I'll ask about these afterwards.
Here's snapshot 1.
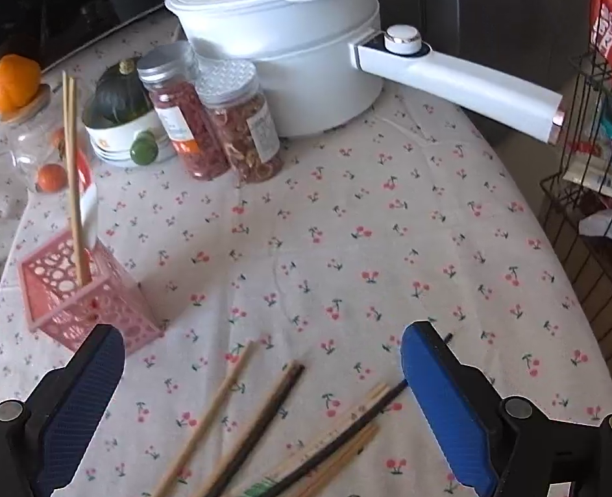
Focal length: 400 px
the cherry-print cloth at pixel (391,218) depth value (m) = 0.355
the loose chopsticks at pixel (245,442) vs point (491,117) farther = point (491,117)
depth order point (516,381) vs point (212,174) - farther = point (212,174)
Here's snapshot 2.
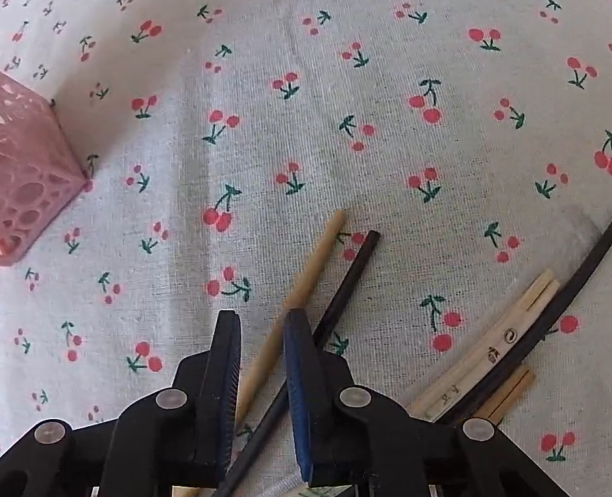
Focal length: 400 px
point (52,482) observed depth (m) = 0.052
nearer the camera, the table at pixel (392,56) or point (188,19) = table at pixel (392,56)
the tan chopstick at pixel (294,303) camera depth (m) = 0.132
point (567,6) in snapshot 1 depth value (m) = 0.650
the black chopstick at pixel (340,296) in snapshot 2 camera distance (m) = 0.129
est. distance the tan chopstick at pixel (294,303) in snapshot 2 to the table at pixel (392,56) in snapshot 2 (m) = 0.098
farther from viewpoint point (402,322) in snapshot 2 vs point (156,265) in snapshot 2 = point (156,265) in snapshot 2
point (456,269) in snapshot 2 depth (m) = 0.124
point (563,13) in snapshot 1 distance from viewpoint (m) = 0.653
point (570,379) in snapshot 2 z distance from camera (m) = 0.109
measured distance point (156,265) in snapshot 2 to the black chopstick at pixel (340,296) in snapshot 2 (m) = 0.071
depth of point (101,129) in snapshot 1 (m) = 0.395
